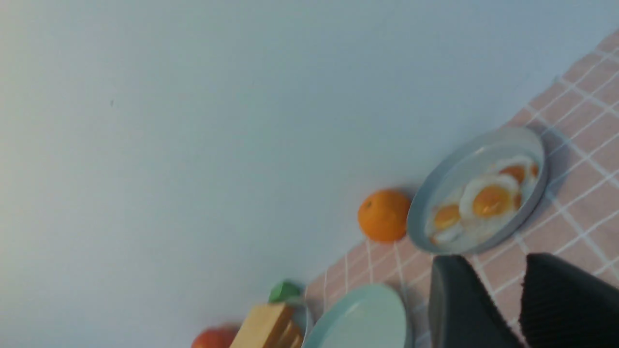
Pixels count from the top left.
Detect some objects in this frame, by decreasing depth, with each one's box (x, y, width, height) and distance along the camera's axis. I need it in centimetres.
orange fruit: [357, 190, 54, 53], 58.7 cm
gray plate: [407, 128, 141, 126], 57.9 cm
light green plate: [303, 285, 111, 63], 53.4 cm
fried egg: [426, 187, 38, 58], 52.8 cm
fried egg: [493, 155, 46, 31], 48.2 cm
fried egg: [459, 174, 63, 68], 47.6 cm

